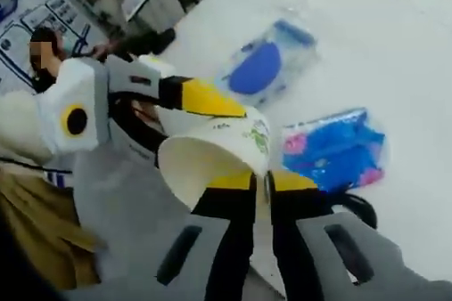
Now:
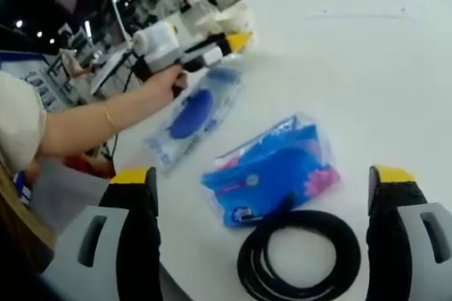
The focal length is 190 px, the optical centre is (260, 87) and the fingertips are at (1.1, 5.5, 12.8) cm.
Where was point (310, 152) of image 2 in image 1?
[370, 151]
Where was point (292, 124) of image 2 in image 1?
[360, 116]
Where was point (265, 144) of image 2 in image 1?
[334, 130]
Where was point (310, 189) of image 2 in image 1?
[362, 180]
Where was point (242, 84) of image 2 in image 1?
[314, 52]
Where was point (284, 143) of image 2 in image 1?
[354, 139]
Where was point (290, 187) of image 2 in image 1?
[350, 176]
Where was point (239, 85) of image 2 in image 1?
[310, 52]
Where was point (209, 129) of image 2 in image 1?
[278, 93]
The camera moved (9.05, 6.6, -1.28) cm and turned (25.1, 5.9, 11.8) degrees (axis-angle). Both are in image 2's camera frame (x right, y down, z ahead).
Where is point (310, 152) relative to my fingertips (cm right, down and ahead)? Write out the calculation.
In image 1: (370, 151)
Lens distortion: too large to triangulate
Depth ≈ 17.1 cm
Right of the camera ≈ 4.8 cm
Down from the camera ≈ 6.3 cm
From the fingertips = (right, down, depth) − fingertips = (4.8, 6.3, 17.1) − (1.1, 5.5, 12.8) = (3.7, 0.8, 4.3) cm
Would closing now pinch that exact spot? no
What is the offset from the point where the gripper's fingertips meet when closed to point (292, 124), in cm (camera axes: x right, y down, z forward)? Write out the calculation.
In image 1: (360, 116)
Lens distortion: too large to triangulate
Depth ≈ 21.6 cm
Right of the camera ≈ 3.8 cm
Down from the camera ≈ 4.3 cm
From the fingertips = (right, down, depth) − fingertips = (3.8, 4.3, 21.6) − (1.1, 5.5, 12.8) = (2.7, -1.2, 8.8) cm
Would closing now pinch that exact spot? no
